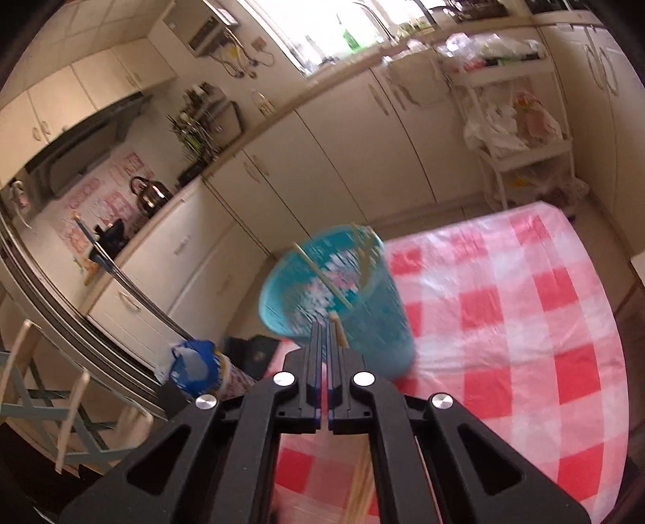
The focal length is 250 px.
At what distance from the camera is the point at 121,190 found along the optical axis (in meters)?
1.26

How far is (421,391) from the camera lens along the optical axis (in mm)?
242

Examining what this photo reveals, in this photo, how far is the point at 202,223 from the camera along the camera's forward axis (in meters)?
1.29

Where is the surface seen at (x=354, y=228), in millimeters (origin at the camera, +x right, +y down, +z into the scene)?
(31, -41, 247)

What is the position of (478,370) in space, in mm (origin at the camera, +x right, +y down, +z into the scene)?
(169, 111, 218)

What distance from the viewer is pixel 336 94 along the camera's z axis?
805mm

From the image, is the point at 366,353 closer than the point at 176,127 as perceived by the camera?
Yes

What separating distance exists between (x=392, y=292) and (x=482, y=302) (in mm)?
157

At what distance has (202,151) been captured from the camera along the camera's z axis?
1.43 metres

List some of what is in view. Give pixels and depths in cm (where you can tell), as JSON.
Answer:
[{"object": "white cart", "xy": [520, 133]}, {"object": "wooden chopstick", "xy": [339, 333]}, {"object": "holder", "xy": [363, 306], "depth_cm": 18.1}]

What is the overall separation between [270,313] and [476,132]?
0.77 meters

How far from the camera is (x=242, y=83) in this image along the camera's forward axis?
125.5cm

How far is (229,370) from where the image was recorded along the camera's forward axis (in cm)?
74.9

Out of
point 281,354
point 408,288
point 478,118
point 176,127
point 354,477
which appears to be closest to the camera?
point 354,477

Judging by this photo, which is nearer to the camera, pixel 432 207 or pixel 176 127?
pixel 432 207

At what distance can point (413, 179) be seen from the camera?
39.14 inches

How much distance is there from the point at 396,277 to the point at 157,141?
2102mm

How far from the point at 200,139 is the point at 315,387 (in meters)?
1.97
